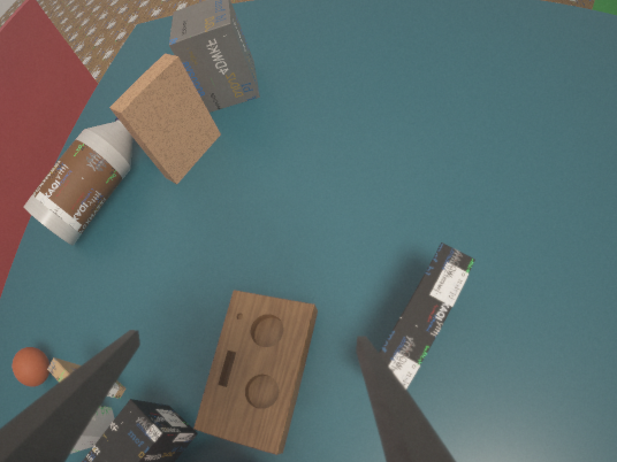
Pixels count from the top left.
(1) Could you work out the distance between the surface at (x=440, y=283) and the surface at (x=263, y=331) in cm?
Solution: about 13.1 centimetres
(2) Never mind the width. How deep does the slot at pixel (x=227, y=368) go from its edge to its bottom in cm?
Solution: about 1.0 centimetres
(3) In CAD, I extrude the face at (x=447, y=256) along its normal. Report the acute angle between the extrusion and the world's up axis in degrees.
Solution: about 0 degrees
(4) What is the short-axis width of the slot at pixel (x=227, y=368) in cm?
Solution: about 0.7 centimetres
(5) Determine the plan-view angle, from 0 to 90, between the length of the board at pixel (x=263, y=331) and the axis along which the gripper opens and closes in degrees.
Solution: about 77 degrees
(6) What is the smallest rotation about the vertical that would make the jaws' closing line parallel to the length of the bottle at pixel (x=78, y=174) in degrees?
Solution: about 57 degrees
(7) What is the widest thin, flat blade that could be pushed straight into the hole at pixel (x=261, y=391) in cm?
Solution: about 2.4 centimetres
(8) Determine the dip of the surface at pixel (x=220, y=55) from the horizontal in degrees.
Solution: about 90 degrees
